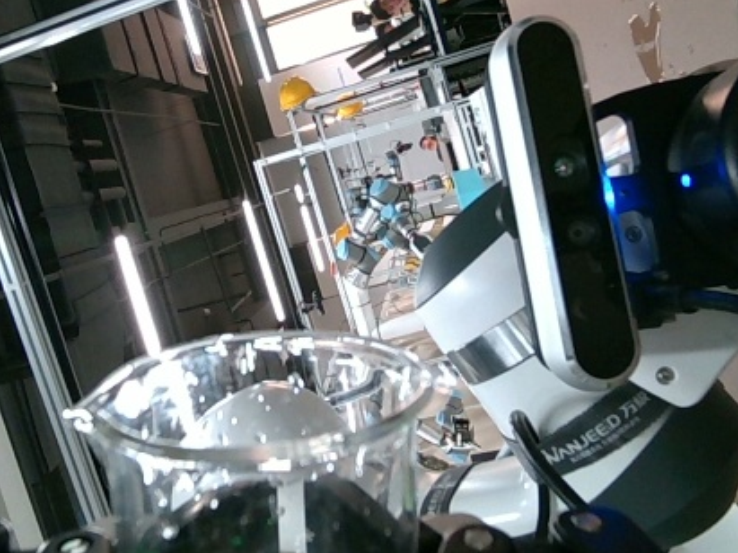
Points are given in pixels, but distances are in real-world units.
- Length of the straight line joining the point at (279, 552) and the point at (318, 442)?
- Approximately 1.6 cm
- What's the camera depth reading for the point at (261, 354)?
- Approximately 13.7 cm
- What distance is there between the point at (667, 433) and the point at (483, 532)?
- Approximately 15.3 cm
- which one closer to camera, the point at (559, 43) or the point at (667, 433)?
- The point at (559, 43)
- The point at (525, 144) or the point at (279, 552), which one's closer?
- The point at (279, 552)
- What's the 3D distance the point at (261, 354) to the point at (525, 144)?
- Approximately 8.9 cm
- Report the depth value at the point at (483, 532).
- Approximately 11.7 cm
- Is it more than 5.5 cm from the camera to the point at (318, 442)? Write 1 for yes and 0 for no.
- 1
